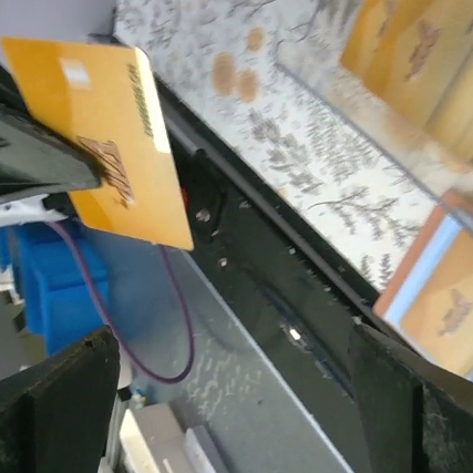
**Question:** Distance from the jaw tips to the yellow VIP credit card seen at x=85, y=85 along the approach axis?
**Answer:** 60 millimetres

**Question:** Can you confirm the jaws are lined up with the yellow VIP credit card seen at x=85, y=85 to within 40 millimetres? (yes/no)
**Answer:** No

